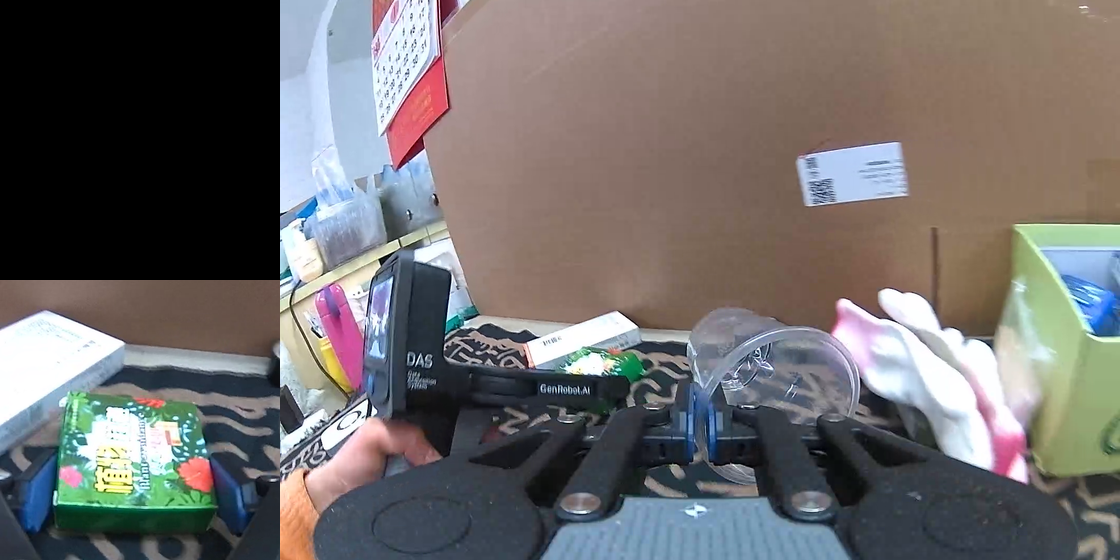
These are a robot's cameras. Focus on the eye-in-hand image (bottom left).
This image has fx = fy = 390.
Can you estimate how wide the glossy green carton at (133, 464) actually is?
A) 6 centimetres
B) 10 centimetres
A)
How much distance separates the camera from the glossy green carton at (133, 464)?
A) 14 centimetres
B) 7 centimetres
A)
